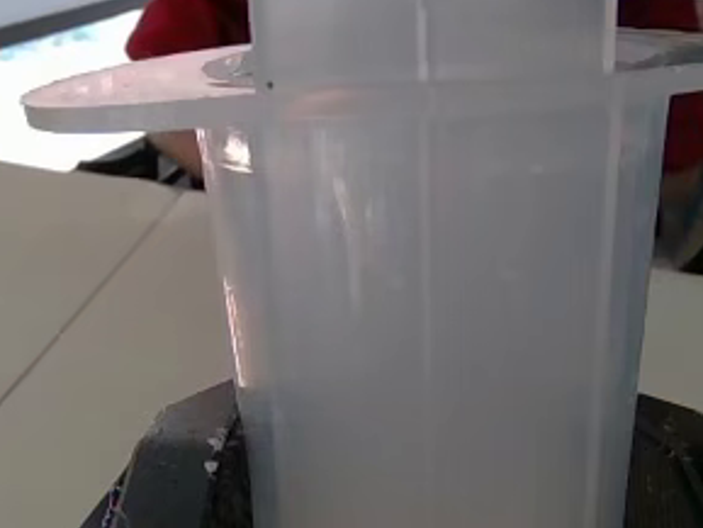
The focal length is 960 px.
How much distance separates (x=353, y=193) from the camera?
0.074 metres

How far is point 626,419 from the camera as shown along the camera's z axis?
0.270 ft

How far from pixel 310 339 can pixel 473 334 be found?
1.3cm

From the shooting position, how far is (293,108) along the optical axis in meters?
0.073

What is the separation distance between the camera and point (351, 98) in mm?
72

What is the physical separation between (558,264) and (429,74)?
1.8 centimetres

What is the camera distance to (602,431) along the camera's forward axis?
0.265ft

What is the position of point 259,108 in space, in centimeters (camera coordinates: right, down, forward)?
(-0.7, -1.2, 7.4)

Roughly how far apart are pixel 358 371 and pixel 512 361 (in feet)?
0.041

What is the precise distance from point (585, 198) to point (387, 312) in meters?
0.018

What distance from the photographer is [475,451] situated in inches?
3.12

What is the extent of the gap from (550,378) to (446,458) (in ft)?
0.036

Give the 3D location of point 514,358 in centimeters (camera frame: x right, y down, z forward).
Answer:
(1.3, 0.8, 7.7)

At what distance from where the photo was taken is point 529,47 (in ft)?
0.237

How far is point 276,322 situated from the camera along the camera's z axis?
8.1 cm

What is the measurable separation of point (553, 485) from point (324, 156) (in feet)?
0.111

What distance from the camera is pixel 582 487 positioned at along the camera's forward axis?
8.1 cm

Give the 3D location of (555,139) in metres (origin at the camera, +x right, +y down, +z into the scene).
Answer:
(0.015, -0.009, 0.073)
